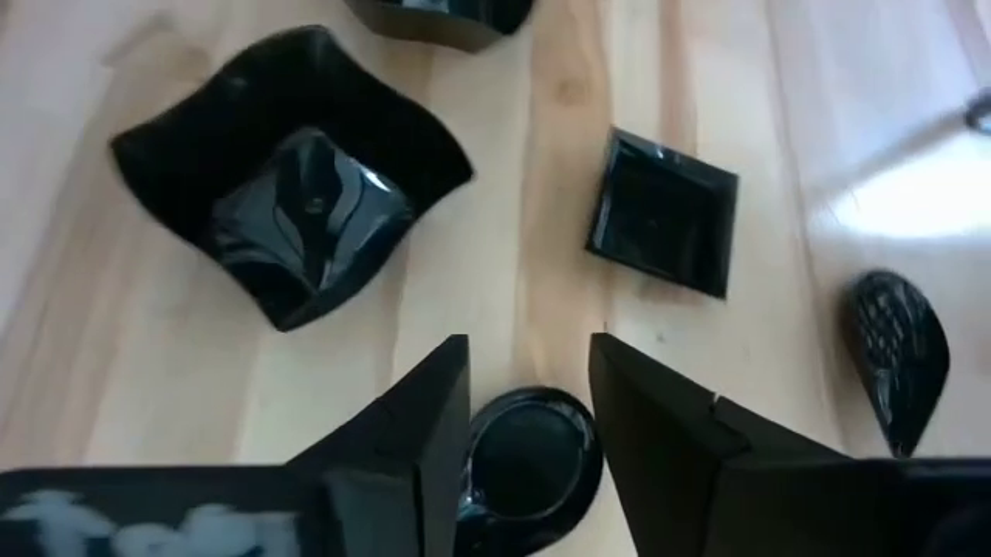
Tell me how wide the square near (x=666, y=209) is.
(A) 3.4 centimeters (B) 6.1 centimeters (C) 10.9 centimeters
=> (B) 6.1 centimeters
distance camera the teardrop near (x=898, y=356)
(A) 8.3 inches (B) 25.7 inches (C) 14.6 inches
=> (A) 8.3 inches
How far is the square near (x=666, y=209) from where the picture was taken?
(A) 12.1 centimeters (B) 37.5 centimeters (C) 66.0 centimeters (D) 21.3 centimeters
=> (D) 21.3 centimeters
